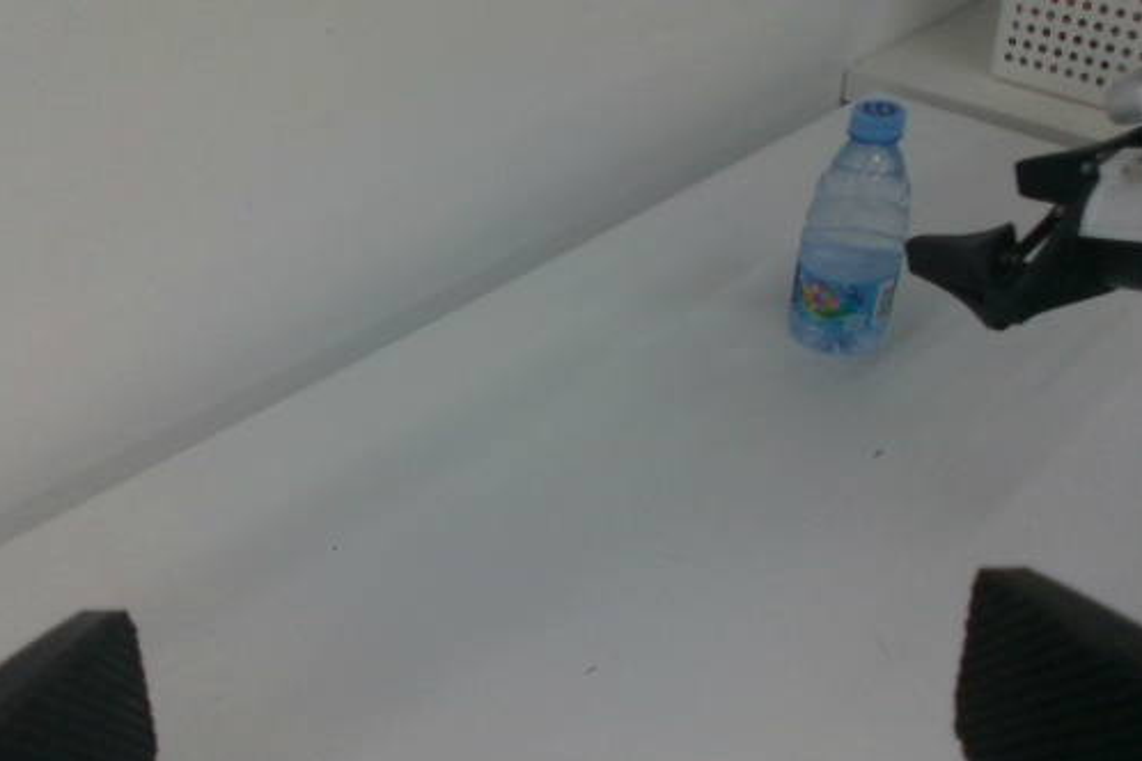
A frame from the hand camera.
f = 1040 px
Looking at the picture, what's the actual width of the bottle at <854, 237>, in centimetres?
Around 5.8 cm
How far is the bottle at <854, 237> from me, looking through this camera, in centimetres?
Around 65.3 cm
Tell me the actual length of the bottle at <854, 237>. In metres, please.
Around 0.159 m
